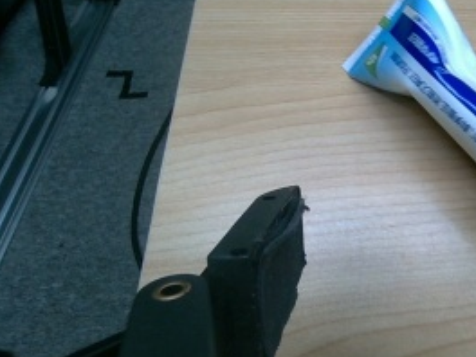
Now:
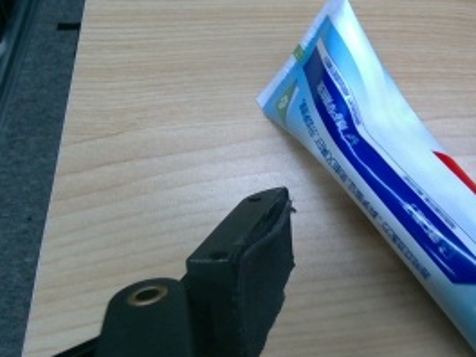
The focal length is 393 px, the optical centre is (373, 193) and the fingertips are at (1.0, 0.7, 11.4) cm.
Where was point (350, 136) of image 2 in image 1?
[441, 68]
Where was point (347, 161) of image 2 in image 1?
[441, 86]
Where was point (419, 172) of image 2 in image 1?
out of view
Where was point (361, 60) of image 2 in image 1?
[444, 17]
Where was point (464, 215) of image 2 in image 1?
out of view
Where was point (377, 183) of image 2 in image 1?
[468, 104]
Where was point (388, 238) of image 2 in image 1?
out of view
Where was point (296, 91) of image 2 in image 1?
[385, 48]
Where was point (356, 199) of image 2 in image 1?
[448, 118]
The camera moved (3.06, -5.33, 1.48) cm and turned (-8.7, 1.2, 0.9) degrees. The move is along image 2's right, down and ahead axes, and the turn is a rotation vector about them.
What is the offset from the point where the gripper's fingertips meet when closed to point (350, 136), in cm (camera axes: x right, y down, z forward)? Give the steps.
In image 1: (441, 68)
Lens distortion: small
Corrected for the turn = (441, 68) rotated by (8.7, -1.2, -0.9) degrees = (434, -2)
Disparity in y = -2 − 136 = -138 px
Pixels from centre = -2 − 193 = -195 px
Depth = (focal length × move down − pixels from centre × move ahead) / disparity = (393 × (-5.33) − (-195) × 1.48) / (-138) = (-2094.69 − (-288.6)) / (-138) = -1806.09 / (-138) = 13.1 cm
Right of the camera = (x − centre x) × depth / focal length = (350 − 373) × 13.1 / 393 = -0.8 cm
Down from the camera = (y − centre y) × depth / focal length = (136 − 193) × 13.1 / 393 = -1.9 cm
From the fingertips = (right, down, depth) − fingertips = (-0.8, -1.9, 13.1) − (1.0, 0.7, 11.4) = (-1.8, -2.6, 1.7) cm
If I closed now, would that point be between the fingertips? no
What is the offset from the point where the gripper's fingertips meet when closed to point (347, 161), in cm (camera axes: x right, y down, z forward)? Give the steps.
In image 1: (441, 86)
Lens distortion: small
Corrected for the turn = (441, 86) rotated by (8.7, -1.2, -0.9) degrees = (434, 18)
Disparity in y = 18 − 161 = -143 px
Pixels from centre = 18 − 193 = -175 px
Depth = (focal length × move down − pixels from centre × move ahead) / disparity = (393 × (-5.33) − (-175) × 1.48) / (-143) = (-2094.69 − (-259)) / (-143) = -1835.69 / (-143) = 12.8 cm
Right of the camera = (x − centre x) × depth / focal length = (347 − 373) × 12.8 / 393 = -0.8 cm
Down from the camera = (y − centre y) × depth / focal length = (161 − 193) × 12.8 / 393 = -1.0 cm
From the fingertips = (right, down, depth) − fingertips = (-0.8, -1.0, 12.8) − (1.0, 0.7, 11.4) = (-1.8, -1.7, 1.4) cm
If I closed now, would that point be between the fingertips? no
